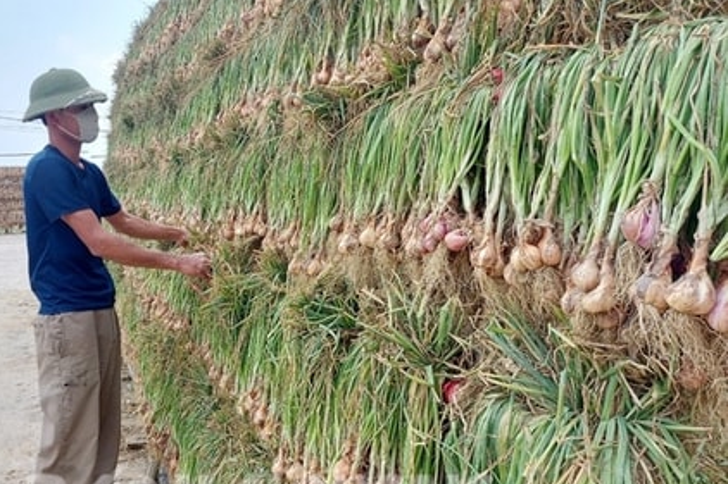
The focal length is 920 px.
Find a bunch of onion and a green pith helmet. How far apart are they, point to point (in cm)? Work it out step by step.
Bunch of onion: at (687, 179), depth ≈ 134.5 cm
Green pith helmet: at (59, 92), depth ≈ 322.0 cm
Gap in the image plane ≈ 138.8 cm
Depth gap = 322.0 − 134.5 = 187.5 cm
Distance = √(gap in the image plane² + depth gap²) = √(138.8² + 187.5²) = 233.3 cm
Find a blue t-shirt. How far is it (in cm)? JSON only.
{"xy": [57, 240], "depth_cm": 317.8}
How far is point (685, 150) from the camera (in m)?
1.336
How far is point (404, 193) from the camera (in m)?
1.889
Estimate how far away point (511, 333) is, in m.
1.638
